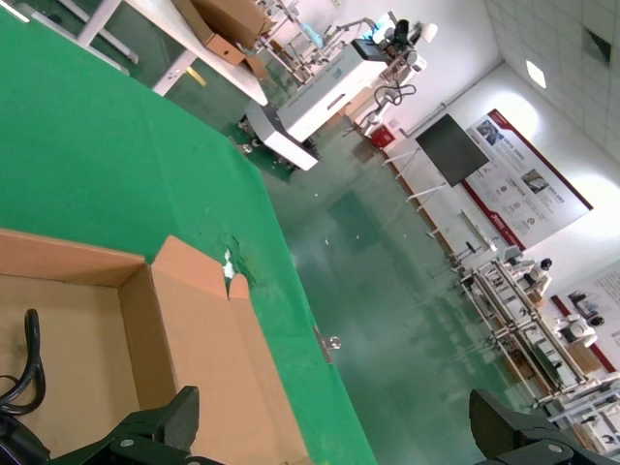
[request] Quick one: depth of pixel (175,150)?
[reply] 70.9 centimetres
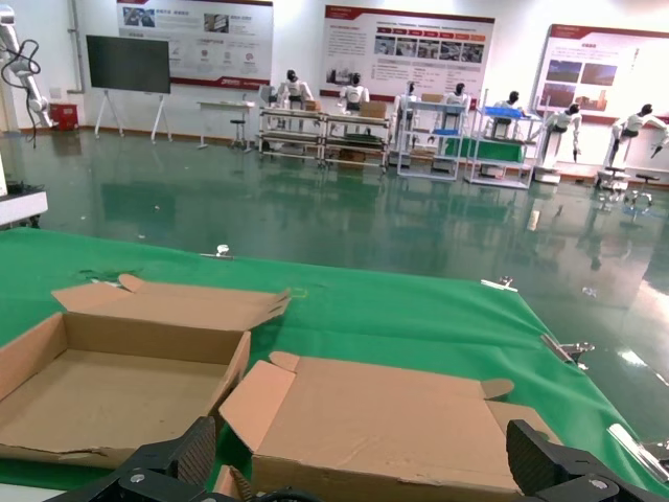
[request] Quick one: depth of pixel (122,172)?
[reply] 453.5 centimetres
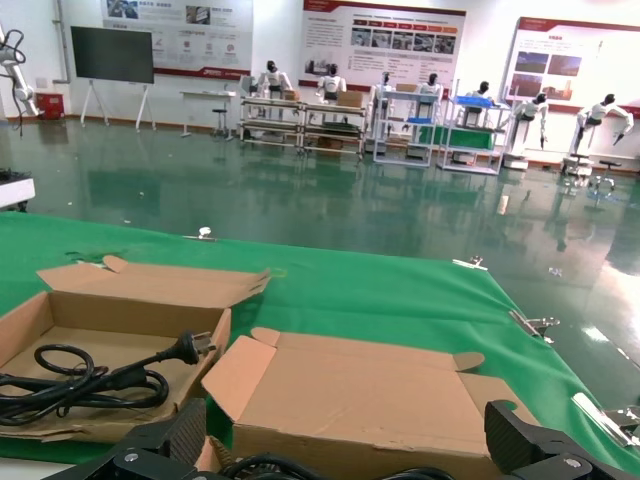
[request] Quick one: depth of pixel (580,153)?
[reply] 573.7 centimetres
